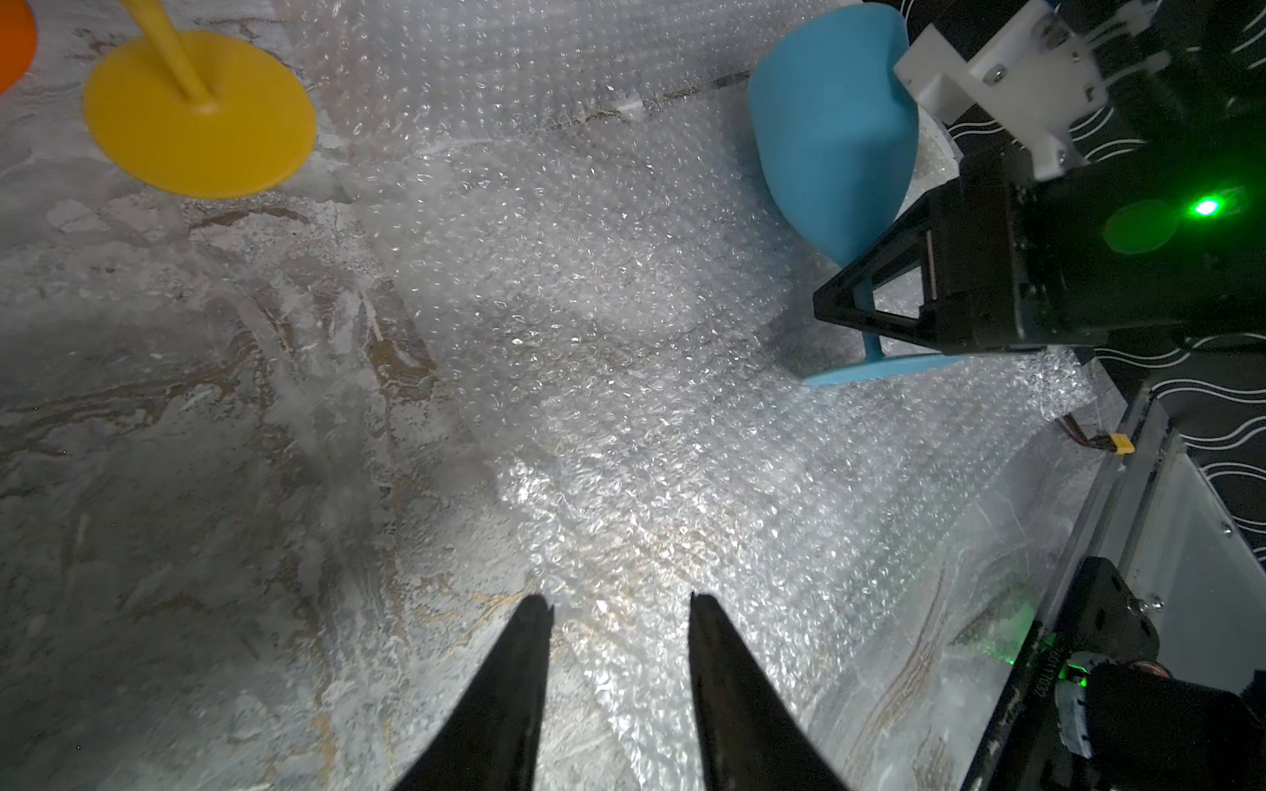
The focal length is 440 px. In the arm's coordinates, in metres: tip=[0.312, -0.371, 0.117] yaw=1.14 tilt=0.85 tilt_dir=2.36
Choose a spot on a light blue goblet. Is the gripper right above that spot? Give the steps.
Light blue goblet: pixel (832, 137)
Going straight down, the gripper lands at: (537, 582)
Error right in the picture ≈ 0.125 m
Error up in the picture ≈ 0.196 m
Picture right, in the arm's axes = (cos(yaw), sin(yaw)) = (cos(1.14), sin(1.14)) = (0.418, 0.909)
Picture up, in the arm's axes = (-sin(yaw), cos(yaw)) = (-0.909, 0.418)
Move = error right * picture right + error up * picture up = 0.125 * (0.418, 0.909) + 0.196 * (-0.909, 0.418) = (-0.126, 0.196) m
New position = tip + move = (0.312, -0.371) + (-0.126, 0.196) = (0.186, -0.175) m
Length of the move = sqrt((-0.126)^2 + 0.196^2) = 0.233 m
Lined up (within 0.02 m)? 0.233 >= 0.02, so no
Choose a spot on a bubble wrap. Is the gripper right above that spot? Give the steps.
Bubble wrap: pixel (616, 343)
Going straight down, the gripper lands at: (537, 582)
Error right in the picture ≈ 0.034 m
Error up in the picture ≈ 0.105 m
Picture right, in the arm's axes = (cos(yaw), sin(yaw)) = (cos(1.14), sin(1.14)) = (0.418, 0.909)
Picture up, in the arm's axes = (-sin(yaw), cos(yaw)) = (-0.909, 0.418)
Move = error right * picture right + error up * picture up = 0.034 * (0.418, 0.909) + 0.105 * (-0.909, 0.418) = (-0.081, 0.075) m
New position = tip + move = (0.312, -0.371) + (-0.081, 0.075) = (0.231, -0.296) m
Length of the move = sqrt((-0.081)^2 + 0.075^2) = 0.110 m
Lined up (within 0.02 m)? 0.110 >= 0.02, so no
